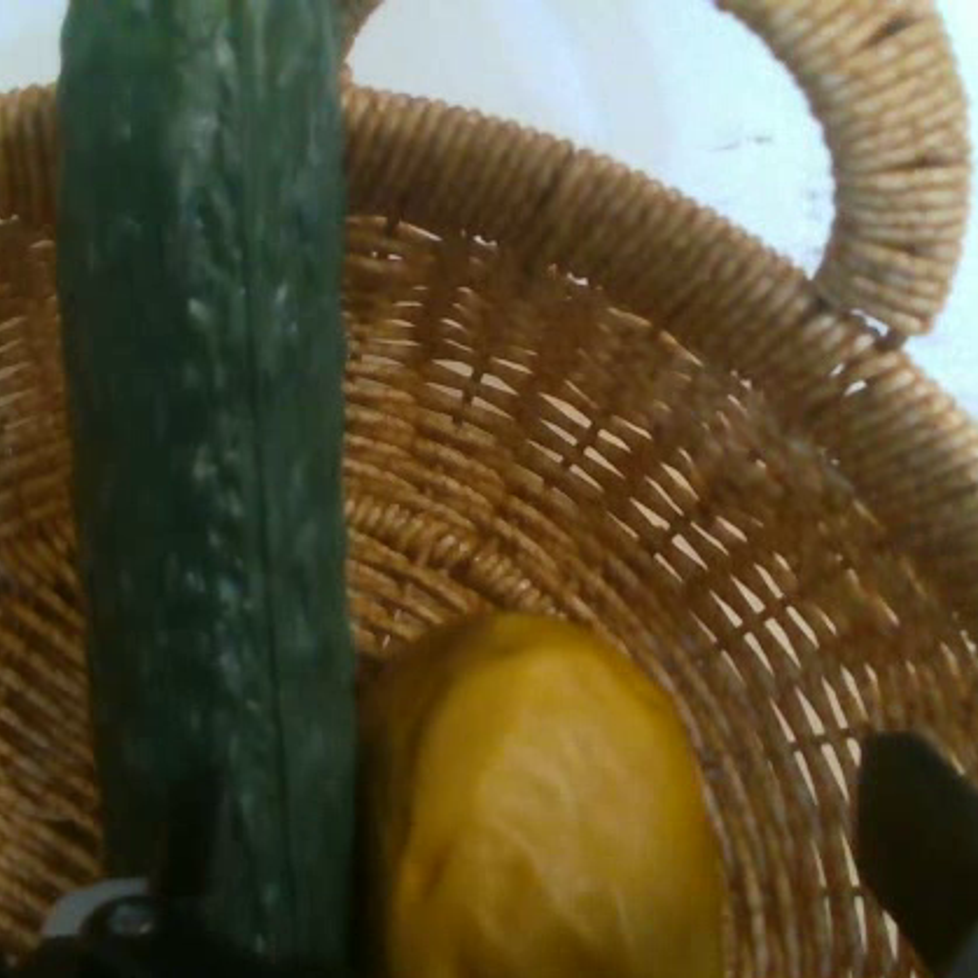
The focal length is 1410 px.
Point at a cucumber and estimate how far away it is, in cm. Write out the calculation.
Location: (199, 110)
Edge pixels: (75, 483), (339, 478)
Span in pixels = √((339 − 75)² + (483 − 478)²) = 264 px
Actual span ≈ 3.5 cm
Depth = focal length × actual span / span in pixels = 1410 × 3.5 / 264 = 18.7 cm
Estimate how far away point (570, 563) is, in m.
0.26
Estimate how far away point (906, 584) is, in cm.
21.7
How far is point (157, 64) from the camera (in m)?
0.17
